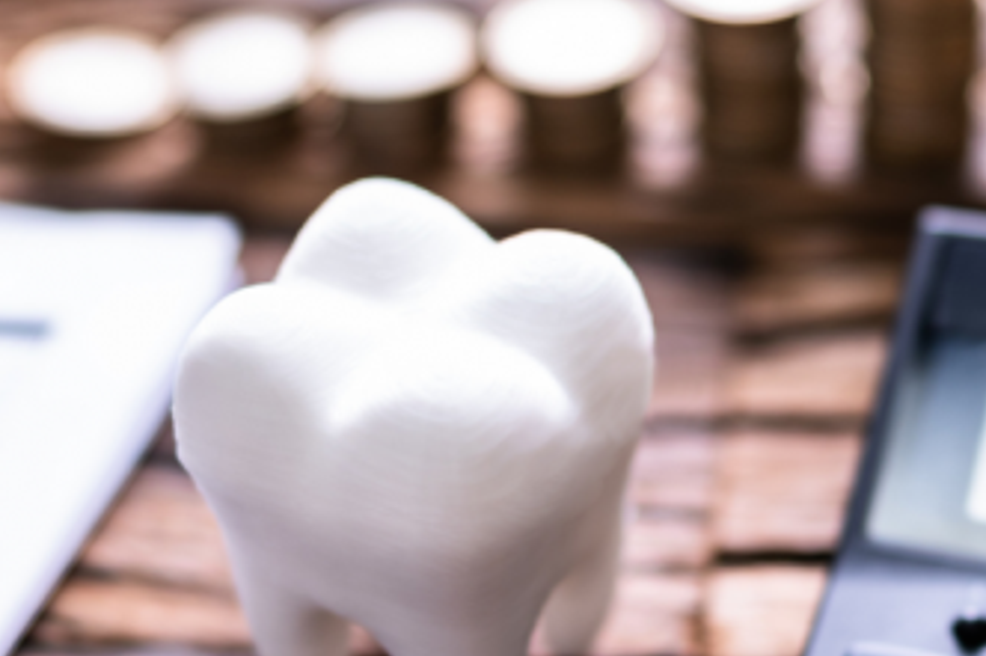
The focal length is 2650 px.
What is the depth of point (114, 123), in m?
0.342
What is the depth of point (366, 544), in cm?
23.7
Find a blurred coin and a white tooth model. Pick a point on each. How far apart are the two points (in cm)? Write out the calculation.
Blurred coin: pixel (90, 84), depth: about 34.8 cm
White tooth model: pixel (420, 449), depth: about 23.2 cm
Gap across the image: about 7.1 cm
Depth gap = 34.8 - 23.2 = 11.6 cm
Total distance = sqrt(gap across the image^2 + depth gap^2) = sqrt(7.1^2 + 11.6^2) = 13.6 cm
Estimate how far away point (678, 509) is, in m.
0.295
